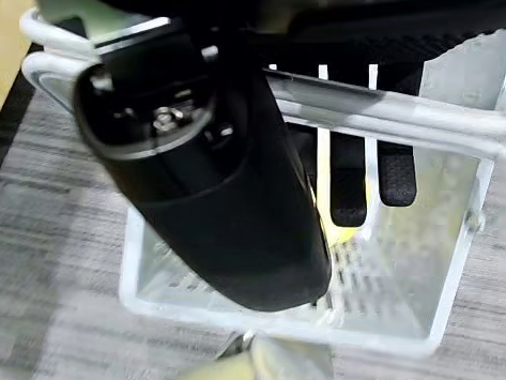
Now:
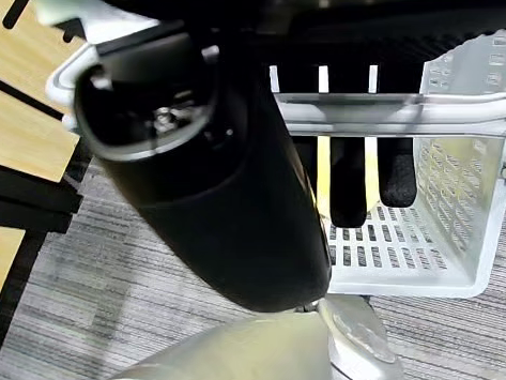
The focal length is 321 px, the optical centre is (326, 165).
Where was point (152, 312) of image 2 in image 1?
[82, 337]
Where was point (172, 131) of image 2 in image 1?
on the gripper
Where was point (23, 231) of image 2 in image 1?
out of view
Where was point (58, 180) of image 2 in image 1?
out of view
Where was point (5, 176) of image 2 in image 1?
out of view
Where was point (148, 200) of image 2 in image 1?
on the gripper
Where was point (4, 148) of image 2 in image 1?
out of view
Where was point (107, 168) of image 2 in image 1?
on the gripper
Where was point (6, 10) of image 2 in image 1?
out of view
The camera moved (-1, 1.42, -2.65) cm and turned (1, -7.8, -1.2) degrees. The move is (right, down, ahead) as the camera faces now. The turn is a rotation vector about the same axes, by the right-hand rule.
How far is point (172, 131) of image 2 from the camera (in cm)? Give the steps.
Match in image 1: it moves with the camera, so can't triangulate
Depth by eye ≈ 5.7 cm
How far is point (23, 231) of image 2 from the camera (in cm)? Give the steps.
Match in image 1: out of view, so can't triangulate
Depth by eye ≈ 59.0 cm
